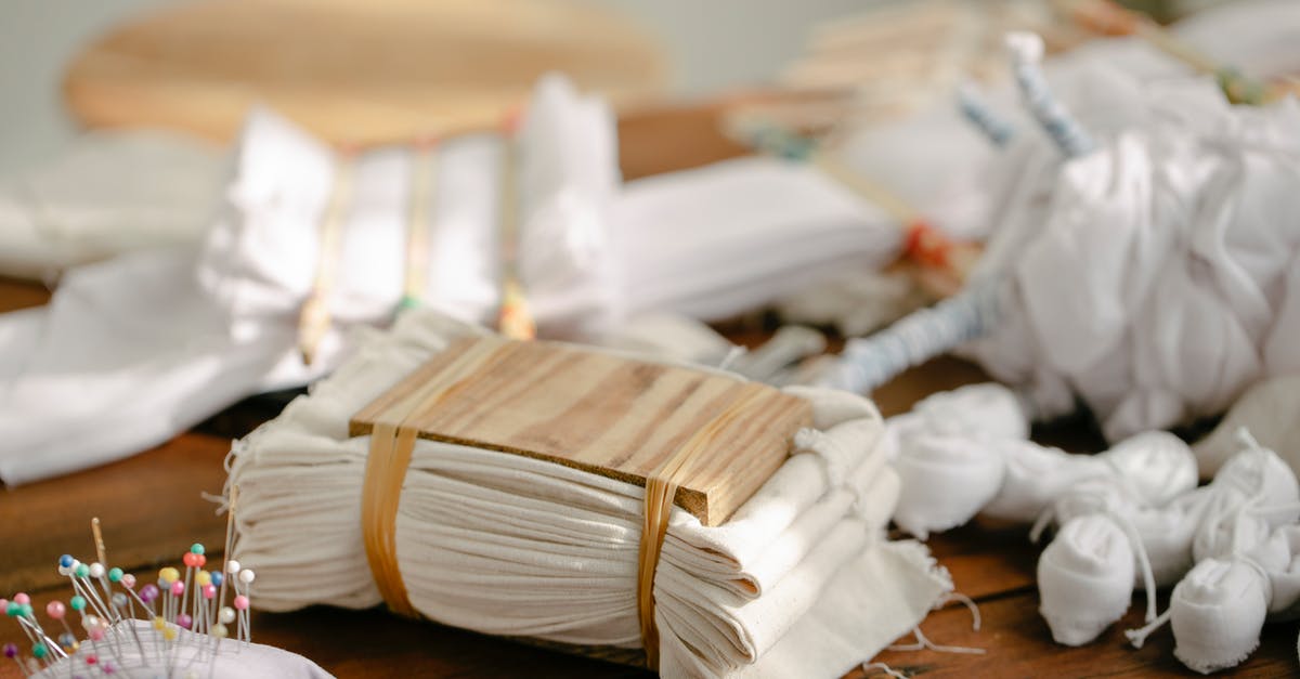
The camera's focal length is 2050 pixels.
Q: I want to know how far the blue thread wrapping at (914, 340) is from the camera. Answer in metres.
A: 0.636
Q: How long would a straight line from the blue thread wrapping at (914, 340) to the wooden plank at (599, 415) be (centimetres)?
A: 14.5
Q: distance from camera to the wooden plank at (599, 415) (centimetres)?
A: 52.8
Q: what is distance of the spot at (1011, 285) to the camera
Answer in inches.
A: 25.2
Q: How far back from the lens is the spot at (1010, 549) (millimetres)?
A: 571
